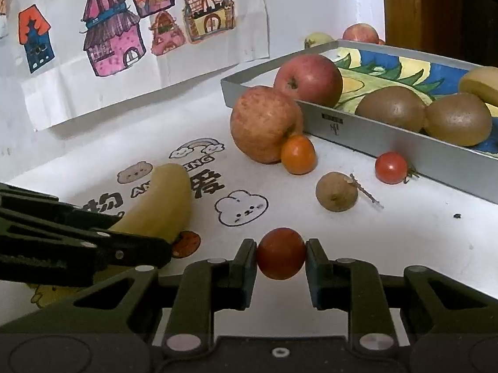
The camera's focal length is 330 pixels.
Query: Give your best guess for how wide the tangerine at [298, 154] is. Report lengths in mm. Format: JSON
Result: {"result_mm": 29}
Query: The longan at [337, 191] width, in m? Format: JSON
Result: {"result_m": 0.030}
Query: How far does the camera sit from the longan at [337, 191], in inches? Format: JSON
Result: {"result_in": 8.7}
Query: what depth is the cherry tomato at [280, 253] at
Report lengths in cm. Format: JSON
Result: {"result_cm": 13.2}
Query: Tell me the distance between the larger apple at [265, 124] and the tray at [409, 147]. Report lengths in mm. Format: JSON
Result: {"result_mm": 116}
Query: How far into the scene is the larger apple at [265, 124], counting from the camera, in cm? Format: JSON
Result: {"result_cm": 26.2}
